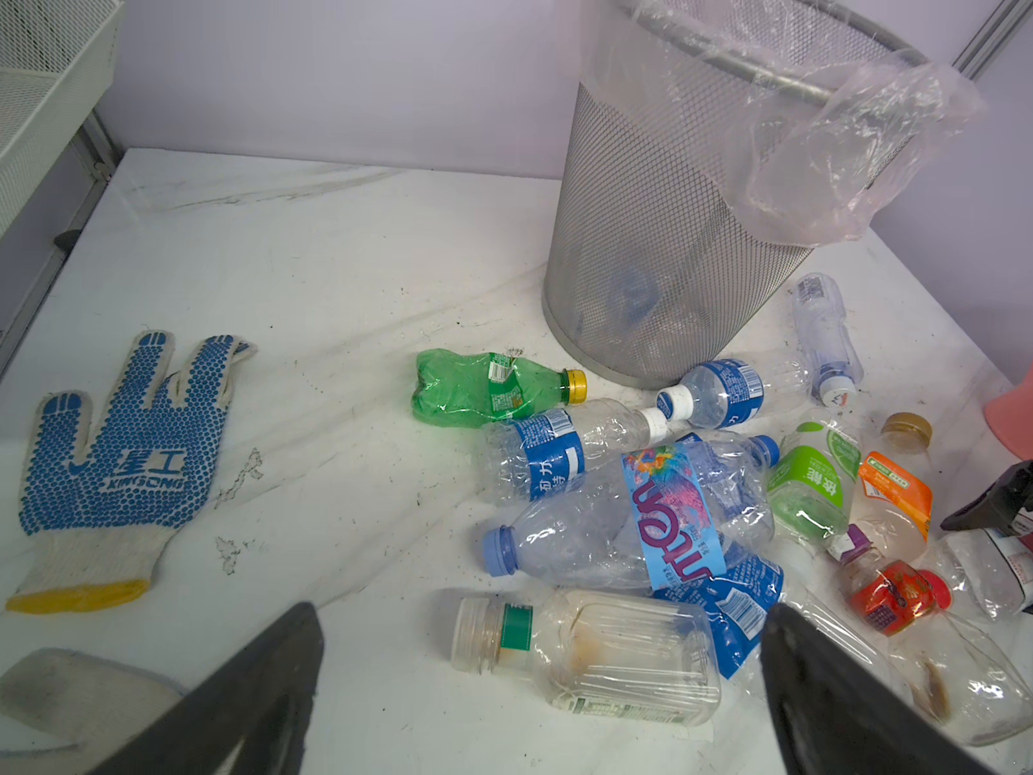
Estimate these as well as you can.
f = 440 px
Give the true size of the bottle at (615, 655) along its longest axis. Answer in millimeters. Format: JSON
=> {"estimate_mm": 166}
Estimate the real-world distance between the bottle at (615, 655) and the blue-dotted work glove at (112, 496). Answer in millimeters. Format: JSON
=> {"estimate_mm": 357}
